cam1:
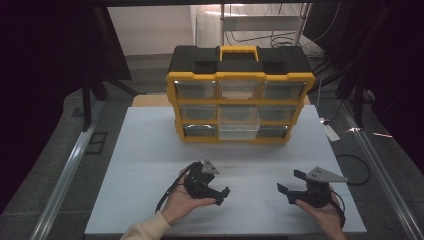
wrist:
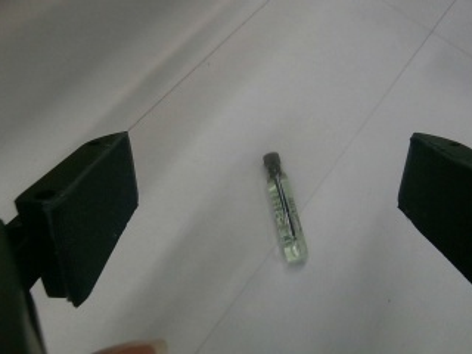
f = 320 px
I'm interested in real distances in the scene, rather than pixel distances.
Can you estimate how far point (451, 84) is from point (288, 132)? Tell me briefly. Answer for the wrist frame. Somewhere around 111 mm.
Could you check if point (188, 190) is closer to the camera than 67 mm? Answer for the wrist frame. no
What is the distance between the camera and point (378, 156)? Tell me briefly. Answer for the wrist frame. Approximately 169 mm.
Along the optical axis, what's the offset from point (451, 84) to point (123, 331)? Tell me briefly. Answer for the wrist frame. Around -57 mm, I think.
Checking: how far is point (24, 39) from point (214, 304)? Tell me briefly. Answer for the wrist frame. approx 172 mm
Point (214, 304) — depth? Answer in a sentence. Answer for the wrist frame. I'd estimate 139 mm.
